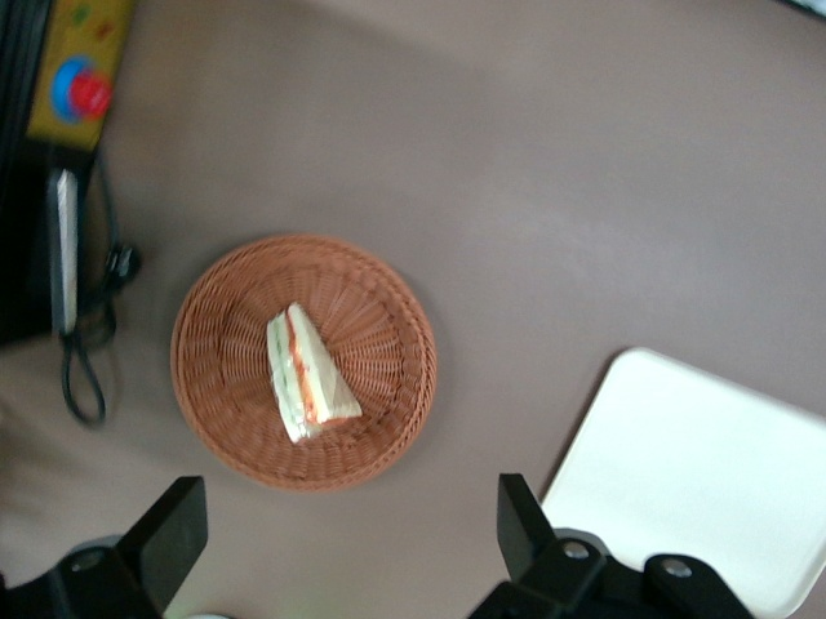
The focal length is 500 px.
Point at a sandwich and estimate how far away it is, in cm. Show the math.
Position in the image: (306, 377)
Opposite edges: (271, 383), (330, 358)
Apparent size = sqrt((330 - 271)^2 + (383 - 358)^2) = 64 px
True size: about 6.9 cm
Distance = focal length * true size / apparent size = 500 * 6.9 / 64 = 53.9 cm
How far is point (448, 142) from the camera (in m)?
0.56
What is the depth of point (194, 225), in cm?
57.8
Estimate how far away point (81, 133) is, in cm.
52.3
